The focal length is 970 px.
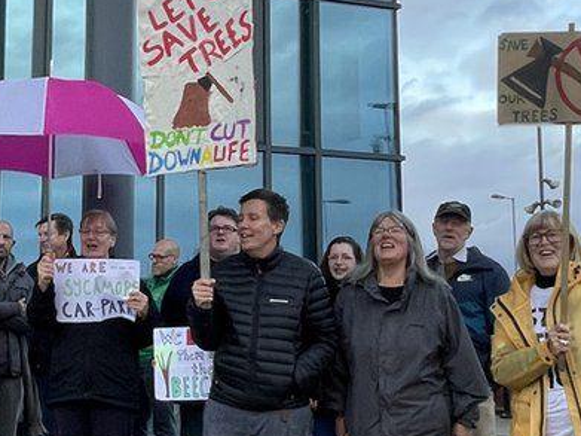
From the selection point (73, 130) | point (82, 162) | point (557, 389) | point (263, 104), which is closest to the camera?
point (557, 389)

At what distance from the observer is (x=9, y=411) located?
665 centimetres

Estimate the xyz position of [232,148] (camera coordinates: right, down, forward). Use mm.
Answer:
(-311, -370, 5124)

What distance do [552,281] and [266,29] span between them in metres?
7.41

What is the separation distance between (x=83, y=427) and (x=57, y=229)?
1542mm

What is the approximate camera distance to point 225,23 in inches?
208

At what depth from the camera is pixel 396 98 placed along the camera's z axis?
1167cm

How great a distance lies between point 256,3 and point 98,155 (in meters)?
5.51

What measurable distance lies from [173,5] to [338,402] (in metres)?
2.33

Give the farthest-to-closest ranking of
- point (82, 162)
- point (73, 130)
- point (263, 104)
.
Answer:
1. point (263, 104)
2. point (82, 162)
3. point (73, 130)

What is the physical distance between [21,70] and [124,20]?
4.09 m

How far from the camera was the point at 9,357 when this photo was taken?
662cm

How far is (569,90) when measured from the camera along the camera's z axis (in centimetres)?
465

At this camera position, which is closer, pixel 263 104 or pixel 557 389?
pixel 557 389

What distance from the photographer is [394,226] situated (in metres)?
4.54

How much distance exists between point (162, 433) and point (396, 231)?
394 cm

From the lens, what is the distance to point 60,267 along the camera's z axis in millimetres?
5202

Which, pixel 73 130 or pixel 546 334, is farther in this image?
pixel 73 130

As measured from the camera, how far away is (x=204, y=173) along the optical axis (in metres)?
5.17

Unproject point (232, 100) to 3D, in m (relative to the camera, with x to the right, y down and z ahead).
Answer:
(-0.32, -0.63, 5.19)

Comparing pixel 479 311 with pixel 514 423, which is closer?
pixel 514 423

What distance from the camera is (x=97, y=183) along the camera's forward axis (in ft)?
19.8

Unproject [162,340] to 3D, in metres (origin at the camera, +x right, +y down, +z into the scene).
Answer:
(-0.71, 0.67, 5.31)
